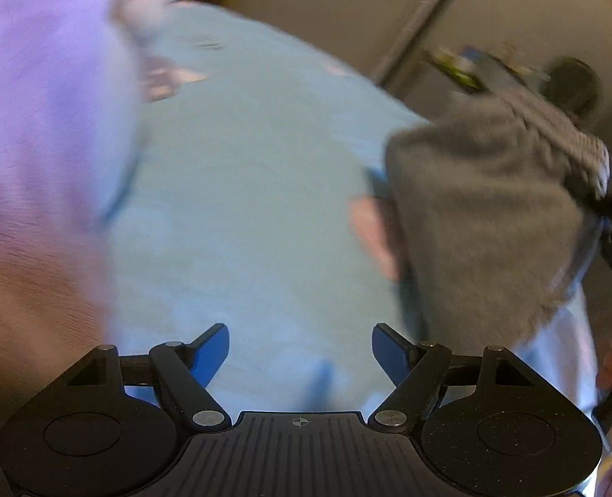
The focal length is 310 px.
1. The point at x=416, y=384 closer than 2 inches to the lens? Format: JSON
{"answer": false}
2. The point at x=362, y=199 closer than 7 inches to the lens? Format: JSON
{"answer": false}
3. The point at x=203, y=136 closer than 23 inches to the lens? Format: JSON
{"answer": true}
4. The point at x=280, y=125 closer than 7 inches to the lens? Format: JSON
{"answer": false}
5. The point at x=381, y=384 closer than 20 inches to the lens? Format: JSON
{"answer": true}
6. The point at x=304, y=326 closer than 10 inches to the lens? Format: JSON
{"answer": true}
